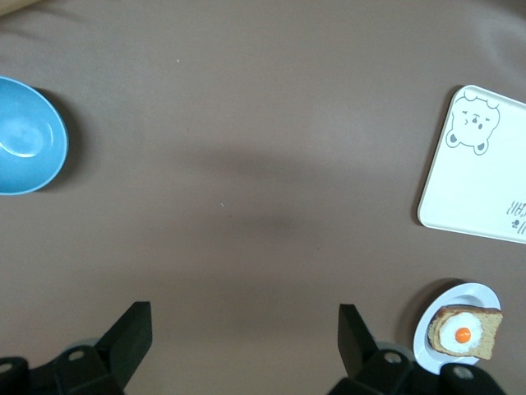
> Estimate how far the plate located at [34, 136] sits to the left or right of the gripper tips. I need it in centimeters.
28.6 left
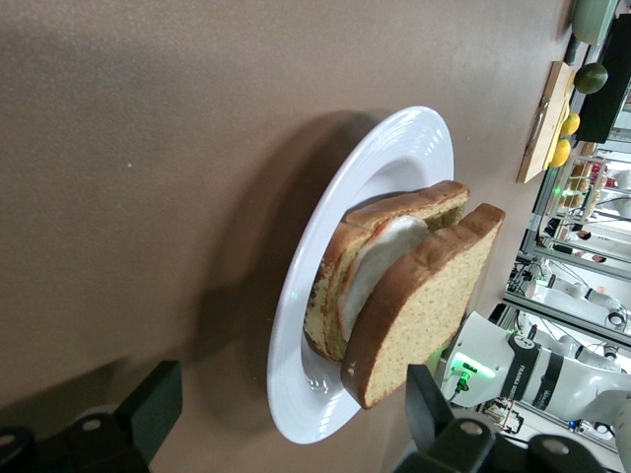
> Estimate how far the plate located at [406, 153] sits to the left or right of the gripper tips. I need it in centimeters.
6.2 right
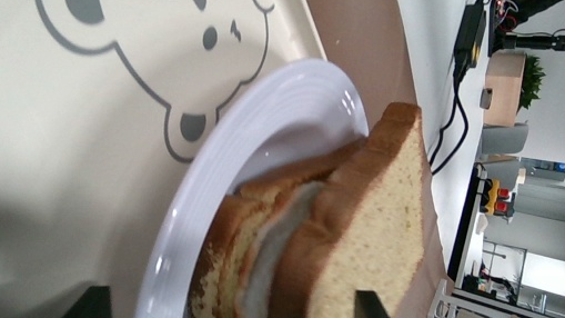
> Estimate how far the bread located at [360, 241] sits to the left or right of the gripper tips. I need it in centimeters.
5.5 right
